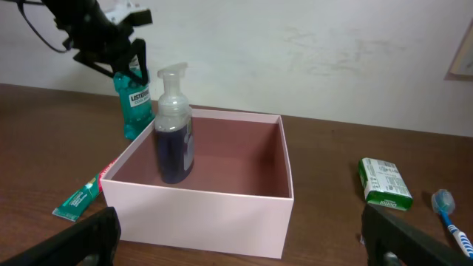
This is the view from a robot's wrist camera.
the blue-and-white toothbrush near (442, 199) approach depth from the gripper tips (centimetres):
19.7
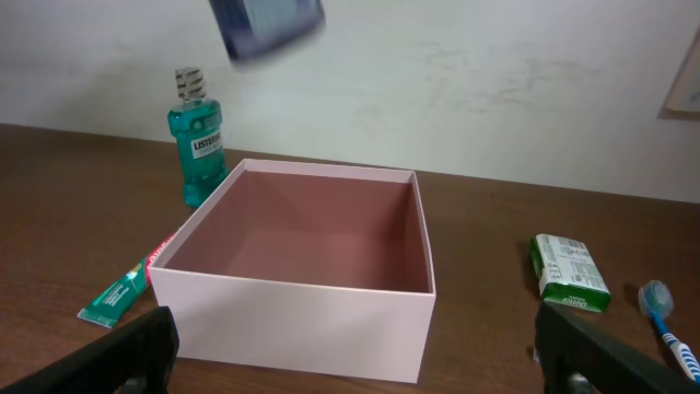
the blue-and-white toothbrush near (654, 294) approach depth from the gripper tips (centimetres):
19.7
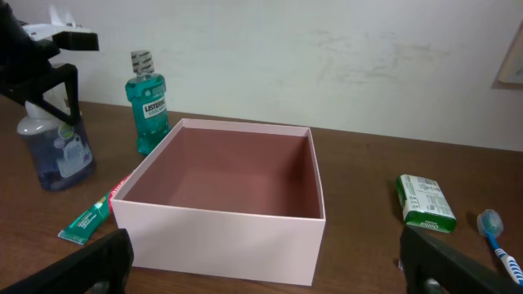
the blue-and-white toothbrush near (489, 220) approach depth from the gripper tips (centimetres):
19.7
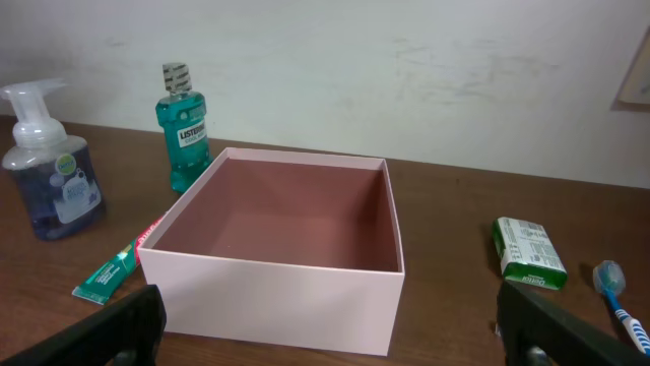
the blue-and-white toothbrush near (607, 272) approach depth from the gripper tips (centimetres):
19.7
